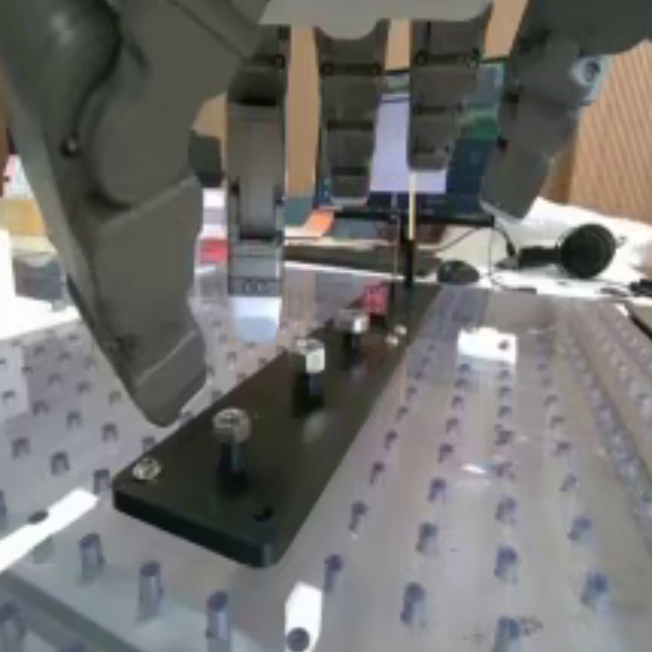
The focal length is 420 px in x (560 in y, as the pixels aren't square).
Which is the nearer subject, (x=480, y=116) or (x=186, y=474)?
(x=186, y=474)

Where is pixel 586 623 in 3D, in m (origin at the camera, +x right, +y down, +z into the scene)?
(0.071, 0.061, 0.112)

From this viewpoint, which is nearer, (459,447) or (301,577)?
(301,577)

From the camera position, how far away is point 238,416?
0.518 ft

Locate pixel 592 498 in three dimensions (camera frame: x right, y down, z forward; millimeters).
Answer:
(102, 50, 157)

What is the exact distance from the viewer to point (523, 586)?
0.399 ft

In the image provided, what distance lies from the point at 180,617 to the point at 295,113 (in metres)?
3.171

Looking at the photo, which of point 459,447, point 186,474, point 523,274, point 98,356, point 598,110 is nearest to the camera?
point 186,474

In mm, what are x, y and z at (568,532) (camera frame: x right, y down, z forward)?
(83, 53, 142)

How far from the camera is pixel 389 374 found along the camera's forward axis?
0.820 feet

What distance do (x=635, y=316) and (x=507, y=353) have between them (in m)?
0.238

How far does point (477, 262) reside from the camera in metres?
1.166

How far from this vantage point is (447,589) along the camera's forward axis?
0.121 m

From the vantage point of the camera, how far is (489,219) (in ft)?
3.454

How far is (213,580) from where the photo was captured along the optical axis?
122 millimetres

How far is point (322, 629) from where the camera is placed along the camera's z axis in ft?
0.358

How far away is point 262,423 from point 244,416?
32 millimetres

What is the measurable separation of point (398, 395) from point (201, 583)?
13.9 cm

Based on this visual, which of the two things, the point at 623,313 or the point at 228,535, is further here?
the point at 623,313

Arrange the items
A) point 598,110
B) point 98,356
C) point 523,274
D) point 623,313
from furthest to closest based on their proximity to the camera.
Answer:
point 598,110
point 523,274
point 623,313
point 98,356

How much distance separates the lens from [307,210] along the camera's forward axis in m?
2.922

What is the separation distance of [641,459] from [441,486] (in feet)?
0.317

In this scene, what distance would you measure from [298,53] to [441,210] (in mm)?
2289
